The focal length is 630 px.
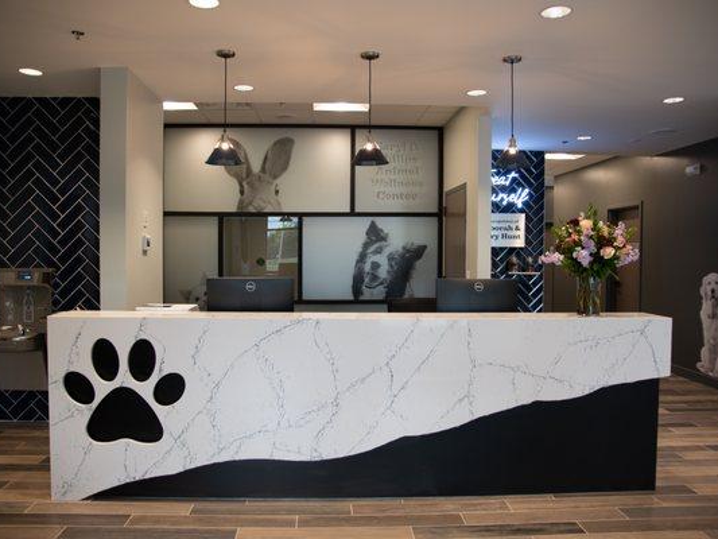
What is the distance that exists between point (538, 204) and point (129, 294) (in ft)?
17.6

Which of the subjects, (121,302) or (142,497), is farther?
(121,302)

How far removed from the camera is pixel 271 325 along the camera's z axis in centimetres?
343

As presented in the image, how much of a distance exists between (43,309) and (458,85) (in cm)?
381

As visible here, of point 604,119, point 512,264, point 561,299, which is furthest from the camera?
point 561,299

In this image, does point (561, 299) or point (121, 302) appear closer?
point (121, 302)

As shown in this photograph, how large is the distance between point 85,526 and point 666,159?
751 centimetres

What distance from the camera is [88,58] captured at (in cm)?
425

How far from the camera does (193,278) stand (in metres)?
7.02

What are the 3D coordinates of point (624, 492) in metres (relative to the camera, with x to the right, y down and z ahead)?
(1.55, 1.30, 3.71)

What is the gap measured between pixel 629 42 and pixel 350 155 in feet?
11.8

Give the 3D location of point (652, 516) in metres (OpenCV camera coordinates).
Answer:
(1.58, 1.33, 3.42)

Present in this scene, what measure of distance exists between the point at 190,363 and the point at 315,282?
371 cm

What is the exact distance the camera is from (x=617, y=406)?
12.0 feet

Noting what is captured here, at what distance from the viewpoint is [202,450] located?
347cm

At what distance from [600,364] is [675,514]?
2.88ft

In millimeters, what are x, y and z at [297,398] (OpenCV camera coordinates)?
(-343, 710, 3464)

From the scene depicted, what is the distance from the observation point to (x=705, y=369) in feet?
23.3

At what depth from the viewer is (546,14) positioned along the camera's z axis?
137 inches

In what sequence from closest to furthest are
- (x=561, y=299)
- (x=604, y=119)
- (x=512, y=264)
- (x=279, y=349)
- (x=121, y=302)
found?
(x=279, y=349)
(x=121, y=302)
(x=604, y=119)
(x=512, y=264)
(x=561, y=299)

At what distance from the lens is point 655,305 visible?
8127 millimetres

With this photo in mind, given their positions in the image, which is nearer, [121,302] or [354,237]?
[121,302]

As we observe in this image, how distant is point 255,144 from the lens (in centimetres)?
695
